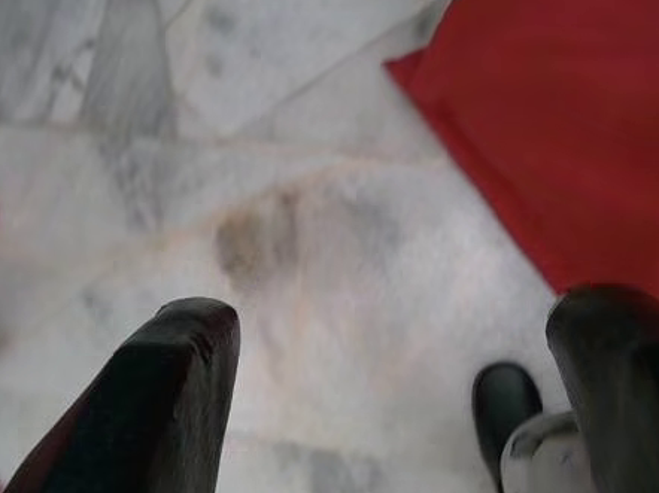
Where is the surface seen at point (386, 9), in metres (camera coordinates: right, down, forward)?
(0.061, -0.254, 0.659)

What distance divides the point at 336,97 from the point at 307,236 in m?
0.153

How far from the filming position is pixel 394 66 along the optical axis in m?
0.630

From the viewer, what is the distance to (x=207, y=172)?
678 mm

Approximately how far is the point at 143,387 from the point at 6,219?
29.59 inches

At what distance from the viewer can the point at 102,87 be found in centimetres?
70.9

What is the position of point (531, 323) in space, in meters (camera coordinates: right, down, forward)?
(0.206, 0.080, 0.604)

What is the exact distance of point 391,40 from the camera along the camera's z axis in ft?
2.148

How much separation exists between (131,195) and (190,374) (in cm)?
65.8

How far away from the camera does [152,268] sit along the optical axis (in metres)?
0.681

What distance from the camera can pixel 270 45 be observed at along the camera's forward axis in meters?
0.678

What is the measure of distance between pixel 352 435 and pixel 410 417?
0.065m

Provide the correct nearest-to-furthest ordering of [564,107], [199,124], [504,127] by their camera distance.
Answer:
[564,107] → [504,127] → [199,124]

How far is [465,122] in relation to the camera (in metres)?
0.562

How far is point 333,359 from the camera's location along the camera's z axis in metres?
0.634

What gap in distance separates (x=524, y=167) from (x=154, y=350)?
1.606ft

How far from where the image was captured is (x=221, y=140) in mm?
678

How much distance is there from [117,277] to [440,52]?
424 millimetres

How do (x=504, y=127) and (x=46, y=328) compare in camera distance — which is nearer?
(x=504, y=127)

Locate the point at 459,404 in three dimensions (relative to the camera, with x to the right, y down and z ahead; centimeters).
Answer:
(13.4, 16.4, 60.9)

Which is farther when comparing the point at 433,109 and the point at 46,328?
the point at 46,328

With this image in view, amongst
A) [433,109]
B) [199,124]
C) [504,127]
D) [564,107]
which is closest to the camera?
[564,107]

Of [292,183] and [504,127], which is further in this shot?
[292,183]
